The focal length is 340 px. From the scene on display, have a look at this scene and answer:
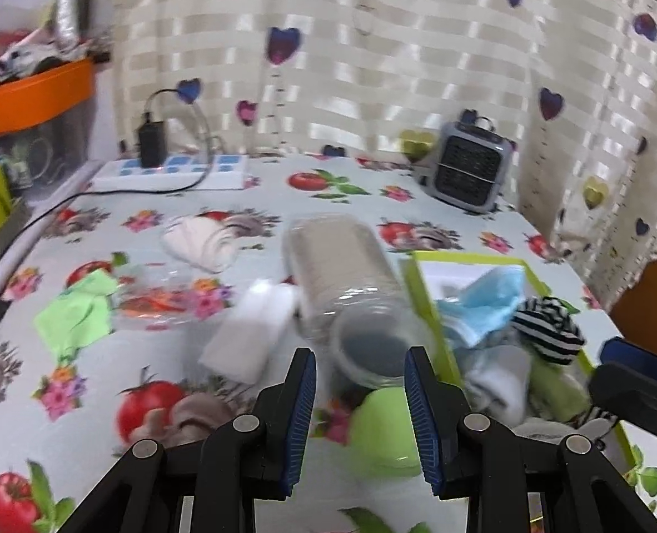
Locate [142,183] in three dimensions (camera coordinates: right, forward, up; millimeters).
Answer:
(-282, 452, 124)

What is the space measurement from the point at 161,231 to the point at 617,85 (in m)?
0.834

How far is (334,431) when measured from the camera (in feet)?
0.743

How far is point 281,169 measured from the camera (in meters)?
0.556

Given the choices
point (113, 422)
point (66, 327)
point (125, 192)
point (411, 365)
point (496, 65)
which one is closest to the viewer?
point (411, 365)

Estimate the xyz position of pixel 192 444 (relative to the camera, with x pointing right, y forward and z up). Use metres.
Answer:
(-0.036, 0.074, -0.045)

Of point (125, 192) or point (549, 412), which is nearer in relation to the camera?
point (549, 412)

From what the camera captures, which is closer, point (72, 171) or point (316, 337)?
point (316, 337)

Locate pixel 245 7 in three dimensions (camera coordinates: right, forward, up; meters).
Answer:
(-0.137, 0.408, 0.400)

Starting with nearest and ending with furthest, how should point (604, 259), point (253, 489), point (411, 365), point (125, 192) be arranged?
point (253, 489) → point (411, 365) → point (125, 192) → point (604, 259)

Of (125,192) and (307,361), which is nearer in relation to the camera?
(307,361)

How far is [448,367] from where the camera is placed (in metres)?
0.245

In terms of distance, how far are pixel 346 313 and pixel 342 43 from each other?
1.445ft

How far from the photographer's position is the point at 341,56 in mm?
471

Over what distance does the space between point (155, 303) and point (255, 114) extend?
1.316 ft

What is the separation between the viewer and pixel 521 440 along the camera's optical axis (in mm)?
67

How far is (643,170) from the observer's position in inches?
22.82

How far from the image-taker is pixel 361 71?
0.496m

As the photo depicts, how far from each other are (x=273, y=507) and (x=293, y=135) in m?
0.559

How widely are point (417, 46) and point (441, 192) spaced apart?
261mm

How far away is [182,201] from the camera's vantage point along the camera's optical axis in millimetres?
444

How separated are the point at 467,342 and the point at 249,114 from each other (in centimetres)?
51.2

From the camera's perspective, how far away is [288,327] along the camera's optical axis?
297 mm
